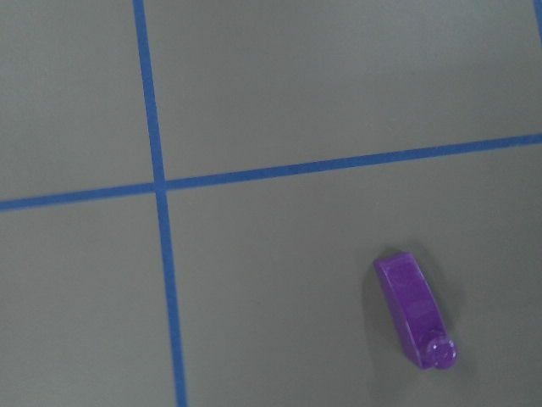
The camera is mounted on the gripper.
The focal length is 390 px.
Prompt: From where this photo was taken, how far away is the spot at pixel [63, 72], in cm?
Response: 37.3 centimeters.

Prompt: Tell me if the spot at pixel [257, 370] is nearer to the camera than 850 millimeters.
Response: Yes.

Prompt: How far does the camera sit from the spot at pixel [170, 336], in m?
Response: 0.360 meters.

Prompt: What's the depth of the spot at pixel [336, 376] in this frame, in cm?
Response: 36.5 centimeters.

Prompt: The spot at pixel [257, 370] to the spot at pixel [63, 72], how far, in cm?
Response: 33.3 centimeters.

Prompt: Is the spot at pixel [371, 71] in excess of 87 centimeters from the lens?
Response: No.

